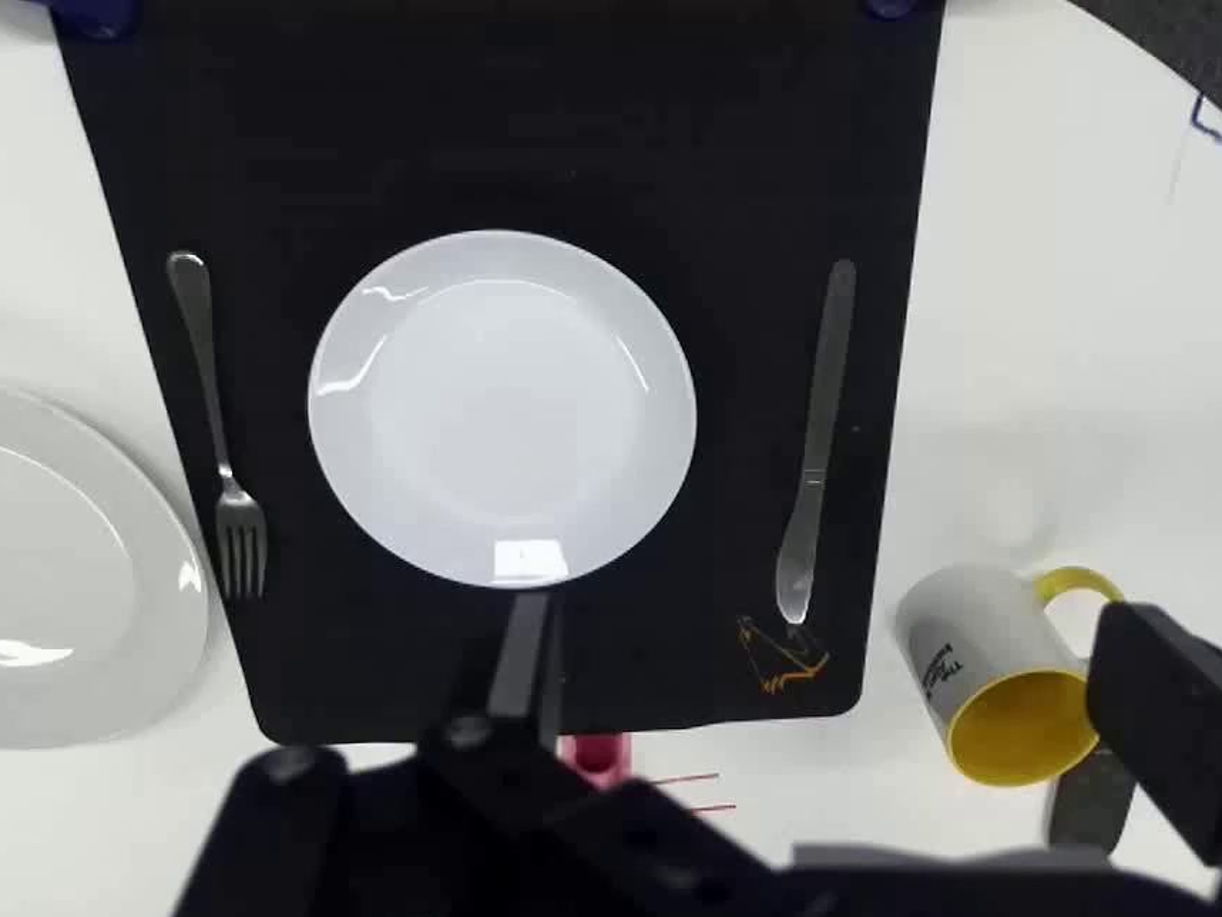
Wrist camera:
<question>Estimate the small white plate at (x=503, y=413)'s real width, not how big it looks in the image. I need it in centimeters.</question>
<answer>19.0 cm</answer>
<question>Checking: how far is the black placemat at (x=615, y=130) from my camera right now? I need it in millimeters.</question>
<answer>431 mm</answer>
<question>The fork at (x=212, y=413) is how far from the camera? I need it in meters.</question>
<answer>0.482 m</answer>
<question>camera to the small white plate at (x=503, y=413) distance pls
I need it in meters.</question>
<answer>0.491 m</answer>
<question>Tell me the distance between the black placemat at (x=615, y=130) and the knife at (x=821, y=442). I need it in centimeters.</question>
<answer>18.9 cm</answer>
